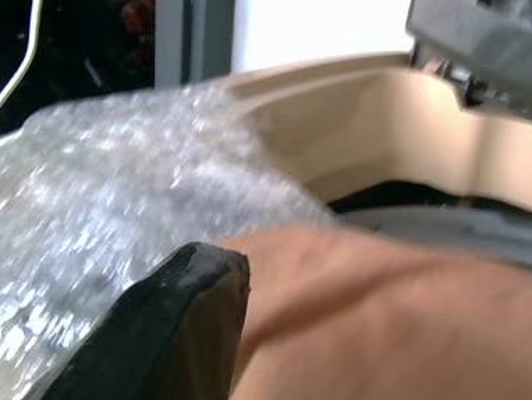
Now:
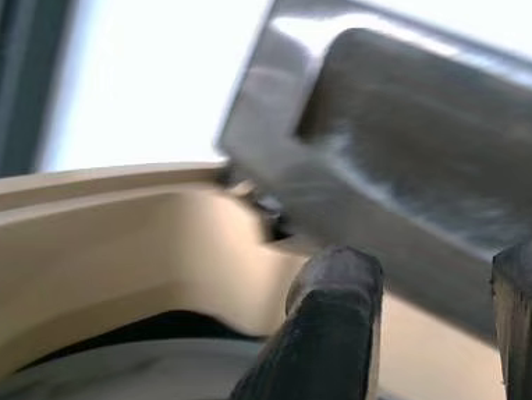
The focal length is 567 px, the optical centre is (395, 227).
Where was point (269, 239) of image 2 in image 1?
[466, 105]
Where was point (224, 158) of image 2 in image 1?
[415, 40]
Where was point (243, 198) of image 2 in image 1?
[435, 73]
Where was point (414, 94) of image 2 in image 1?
out of view
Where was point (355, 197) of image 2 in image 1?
out of view
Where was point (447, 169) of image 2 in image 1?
out of view
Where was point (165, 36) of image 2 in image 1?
out of view
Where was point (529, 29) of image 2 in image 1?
out of view
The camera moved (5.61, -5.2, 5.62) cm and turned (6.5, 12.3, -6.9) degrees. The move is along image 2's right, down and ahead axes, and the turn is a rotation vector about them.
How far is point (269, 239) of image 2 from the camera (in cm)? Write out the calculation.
In image 1: (466, 105)
Lens distortion: small
Corrected for the turn = (466, 105) rotated by (-6.5, -12.3, 6.9) degrees = (354, 173)
Shift in x = 354 - 269 = 85 px
Pixels from centre = 354 - 395 = -41 px
Depth = (focal length * move right - pixels from centre * move ahead) / shift = (567 * 5.61 - (-41) * 5.62) / 85 = (3180.87 - (-230.42)) / 85 = 3411.29 / 85 = 40.1 cm
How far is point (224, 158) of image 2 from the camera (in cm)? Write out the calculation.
In image 1: (415, 40)
Lens distortion: small
Corrected for the turn = (415, 40) rotated by (-6.5, -12.3, 6.9) degrees = (312, 104)
Shift in x = 312 - 224 = 88 px
Pixels from centre = 312 - 395 = -83 px
Depth = (focal length * move right - pixels from centre * move ahead) / shift = (567 * 5.61 - (-83) * 5.62) / 88 = (3180.87 - (-466.46)) / 88 = 3647.33 / 88 = 41.4 cm
